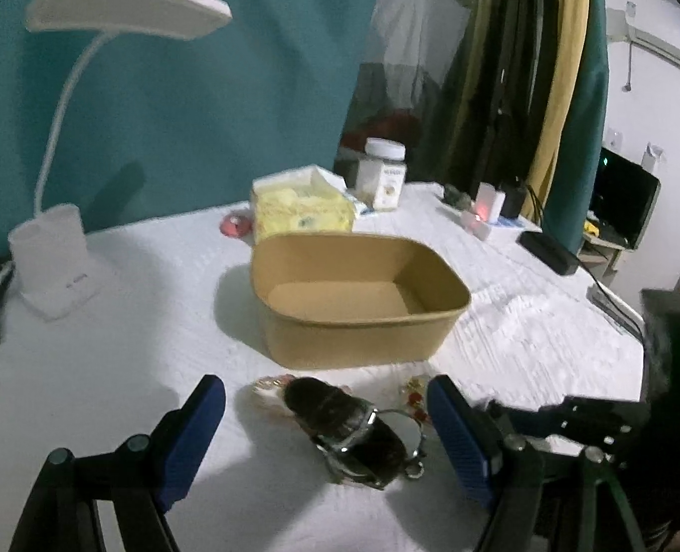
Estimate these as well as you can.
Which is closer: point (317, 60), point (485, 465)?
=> point (485, 465)
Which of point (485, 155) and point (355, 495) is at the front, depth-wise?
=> point (355, 495)
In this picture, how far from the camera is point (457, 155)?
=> 117.5 cm
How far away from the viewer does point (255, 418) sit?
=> 17.4 cm
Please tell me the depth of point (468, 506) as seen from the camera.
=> 13.7 cm
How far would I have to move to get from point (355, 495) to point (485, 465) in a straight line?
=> 11.0 cm
